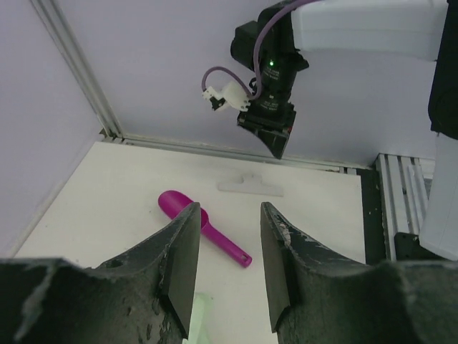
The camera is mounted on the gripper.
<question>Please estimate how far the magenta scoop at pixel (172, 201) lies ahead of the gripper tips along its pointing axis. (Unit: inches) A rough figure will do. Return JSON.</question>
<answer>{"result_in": 9}</answer>
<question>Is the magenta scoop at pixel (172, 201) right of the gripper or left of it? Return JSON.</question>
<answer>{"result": "left"}</answer>
